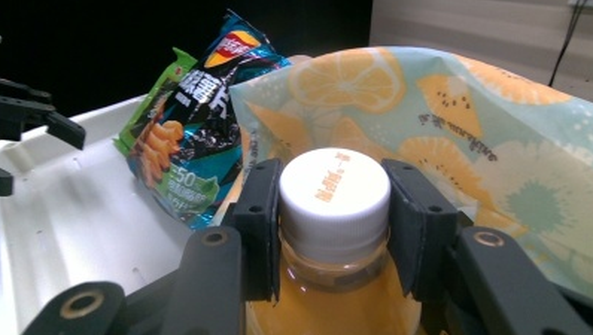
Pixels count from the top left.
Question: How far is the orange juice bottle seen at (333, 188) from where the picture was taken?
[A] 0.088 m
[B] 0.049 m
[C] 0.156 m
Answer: [A] 0.088 m

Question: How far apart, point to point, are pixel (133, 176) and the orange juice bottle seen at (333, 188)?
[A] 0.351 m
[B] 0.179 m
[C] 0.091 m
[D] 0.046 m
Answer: [A] 0.351 m

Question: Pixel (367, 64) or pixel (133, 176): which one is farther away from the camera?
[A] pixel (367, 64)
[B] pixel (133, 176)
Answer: [B] pixel (133, 176)

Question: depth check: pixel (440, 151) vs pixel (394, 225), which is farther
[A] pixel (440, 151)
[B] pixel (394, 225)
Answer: [A] pixel (440, 151)

